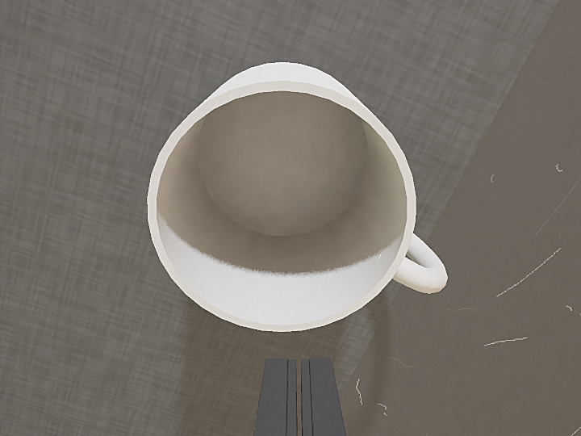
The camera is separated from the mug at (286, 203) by 0.247 meters.
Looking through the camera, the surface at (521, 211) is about 0.255 meters away.
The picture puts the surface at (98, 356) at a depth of 0.286 meters.
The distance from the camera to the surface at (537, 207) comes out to 0.254 meters.
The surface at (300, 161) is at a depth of 0.238 meters.
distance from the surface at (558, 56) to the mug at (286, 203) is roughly 0.149 meters
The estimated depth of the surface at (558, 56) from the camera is 0.225 meters.
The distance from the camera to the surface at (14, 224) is 0.254 meters.
